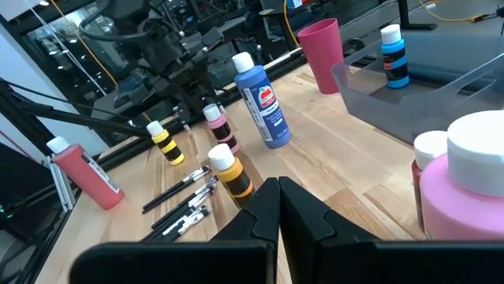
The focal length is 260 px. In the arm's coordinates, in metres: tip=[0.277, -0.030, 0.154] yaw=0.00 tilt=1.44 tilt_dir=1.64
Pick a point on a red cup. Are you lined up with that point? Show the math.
Red cup: at (319, 36)
Where the gripper would land if lowered vertically: below the image
Error right in the image ≈ 0.096 m
Error up in the image ≈ 0.411 m
Image right, in the arm's axes = (cos(yaw), sin(yaw)) = (cos(0.00), sin(0.00)) = (1.000, 0.000)
Image up, in the arm's axes = (-sin(yaw), cos(yaw)) = (0.000, 1.000)
Move = error right * image right + error up * image up = 0.096 * (1.000, 0.000) + 0.411 * (0.000, 1.000) = (0.096, 0.411) m
Goal = tip + move = (0.277, -0.030) + (0.096, 0.411) = (0.373, 0.381) m
Length of the move = sqrt(0.096^2 + 0.411^2) = 0.422 m
Lined up (within 0.02 m)? 0.422 >= 0.02, so no
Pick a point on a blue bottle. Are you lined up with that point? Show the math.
Blue bottle: at (250, 79)
Where the gripper would land if lowered vertically: below the image
Error right in the image ≈ -0.035 m
Error up in the image ≈ 0.296 m
Image right, in the arm's axes = (cos(yaw), sin(yaw)) = (cos(0.00), sin(0.00)) = (1.000, 0.000)
Image up, in the arm's axes = (-sin(yaw), cos(yaw)) = (0.000, 1.000)
Move = error right * image right + error up * image up = -0.035 * (1.000, 0.000) + 0.296 * (0.000, 1.000) = (-0.035, 0.296) m
Goal = tip + move = (0.277, -0.030) + (-0.035, 0.296) = (0.242, 0.266) m
Length of the move = sqrt((-0.035)^2 + 0.296^2) = 0.298 m
Lined up (within 0.02 m)? 0.298 >= 0.02, so no
